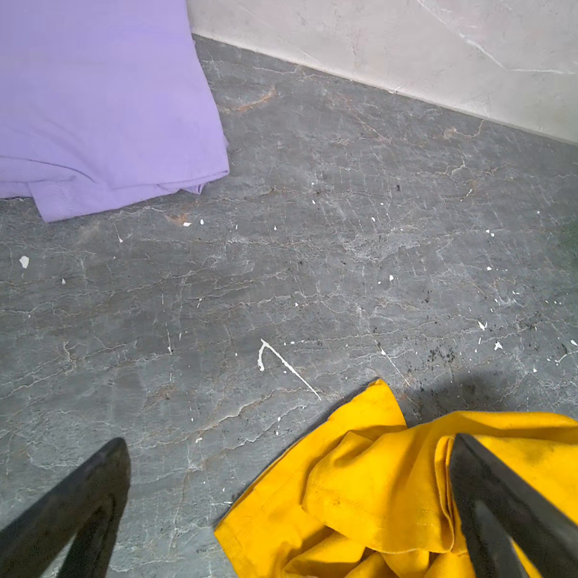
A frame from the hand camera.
1. I need to point straight at the purple t-shirt at x=72, y=113. How much left/right, how much up/down in centimetres? Leave out the unit. Use signs: + is right and down.
-18.7, -7.9
2. How far ahead, along the approach direction, is the purple t-shirt at x=72, y=113 from the gripper fingers in centimetres? Leave out the unit.
24.3
